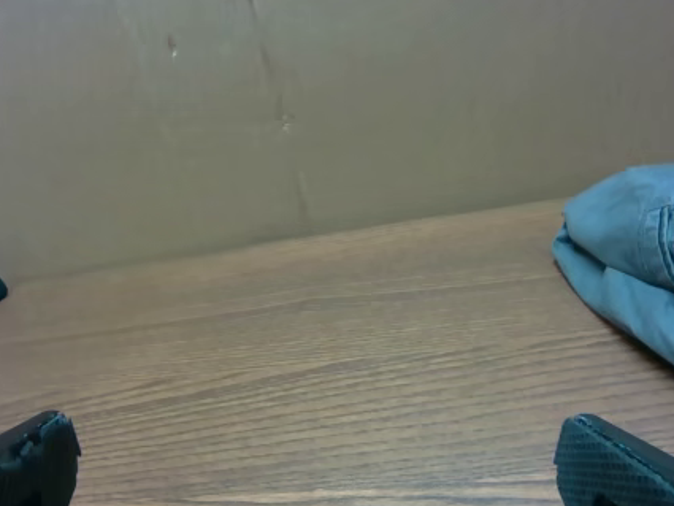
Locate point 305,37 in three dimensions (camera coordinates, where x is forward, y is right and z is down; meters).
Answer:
(0.562, -0.035, -0.236)

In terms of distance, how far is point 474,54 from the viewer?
56.4cm

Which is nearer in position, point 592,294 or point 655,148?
point 592,294

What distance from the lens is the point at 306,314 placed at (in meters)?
0.49

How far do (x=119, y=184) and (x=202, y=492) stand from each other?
444 mm

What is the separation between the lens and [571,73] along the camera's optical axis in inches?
22.41

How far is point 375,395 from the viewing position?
0.37 meters

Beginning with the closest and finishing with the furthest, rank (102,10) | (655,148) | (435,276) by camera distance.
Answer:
(435,276) → (102,10) → (655,148)

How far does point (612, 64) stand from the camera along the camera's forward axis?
564 millimetres

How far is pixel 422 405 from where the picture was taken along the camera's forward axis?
0.35 m

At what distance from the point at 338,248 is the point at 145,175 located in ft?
0.86

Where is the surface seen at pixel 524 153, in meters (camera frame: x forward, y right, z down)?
(0.609, 0.218, -0.117)

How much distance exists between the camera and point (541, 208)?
1.948 ft

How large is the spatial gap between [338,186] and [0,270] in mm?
497

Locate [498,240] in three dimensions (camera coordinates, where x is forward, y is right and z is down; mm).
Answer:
(548, 169, -13)

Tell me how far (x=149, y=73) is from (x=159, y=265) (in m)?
0.24

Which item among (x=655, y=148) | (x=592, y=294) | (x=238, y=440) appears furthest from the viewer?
(x=655, y=148)

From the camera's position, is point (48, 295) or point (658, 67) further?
point (48, 295)

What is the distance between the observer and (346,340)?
1.436ft

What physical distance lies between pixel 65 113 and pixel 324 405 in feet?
1.58

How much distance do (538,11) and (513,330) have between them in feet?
1.15

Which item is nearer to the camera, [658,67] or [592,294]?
[592,294]

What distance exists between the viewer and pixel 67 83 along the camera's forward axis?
58.8 centimetres
